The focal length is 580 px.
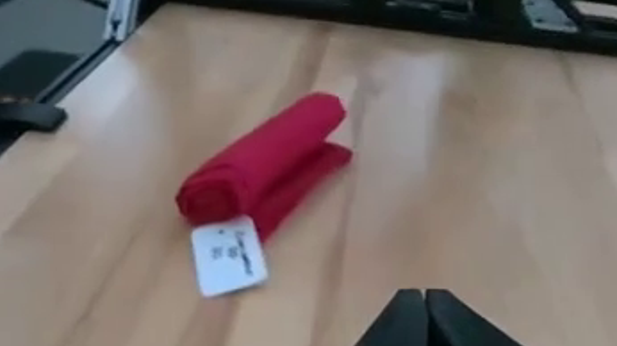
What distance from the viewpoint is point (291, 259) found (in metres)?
0.32

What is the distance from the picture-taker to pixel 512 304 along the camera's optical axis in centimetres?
29.2

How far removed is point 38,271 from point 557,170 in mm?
327

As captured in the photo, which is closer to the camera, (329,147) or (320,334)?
(320,334)

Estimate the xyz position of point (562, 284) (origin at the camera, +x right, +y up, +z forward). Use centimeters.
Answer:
(14.0, -6.1, 30.3)

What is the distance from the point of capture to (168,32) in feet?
1.78

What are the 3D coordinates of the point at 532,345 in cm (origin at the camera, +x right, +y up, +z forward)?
(11.0, -8.5, 27.0)

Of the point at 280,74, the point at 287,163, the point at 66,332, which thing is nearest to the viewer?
the point at 66,332

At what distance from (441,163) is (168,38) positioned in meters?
0.28

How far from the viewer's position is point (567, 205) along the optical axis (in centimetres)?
36.0

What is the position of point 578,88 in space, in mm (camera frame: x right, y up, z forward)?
(244, 77, 505)

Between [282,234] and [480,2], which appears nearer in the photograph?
[282,234]

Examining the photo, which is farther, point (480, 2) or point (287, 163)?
point (480, 2)

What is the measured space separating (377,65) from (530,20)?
18.6 centimetres

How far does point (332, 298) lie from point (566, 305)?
0.12 metres

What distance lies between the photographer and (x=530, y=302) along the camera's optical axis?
29.2cm

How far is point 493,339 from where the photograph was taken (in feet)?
0.26

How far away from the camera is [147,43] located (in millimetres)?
520

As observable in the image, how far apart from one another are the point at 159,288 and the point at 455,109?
0.915 feet

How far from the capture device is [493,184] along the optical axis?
1.236 feet

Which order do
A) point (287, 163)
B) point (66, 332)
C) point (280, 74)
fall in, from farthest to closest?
point (280, 74) → point (287, 163) → point (66, 332)

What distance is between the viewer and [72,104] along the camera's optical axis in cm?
43.5

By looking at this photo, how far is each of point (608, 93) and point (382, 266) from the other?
1.058 ft
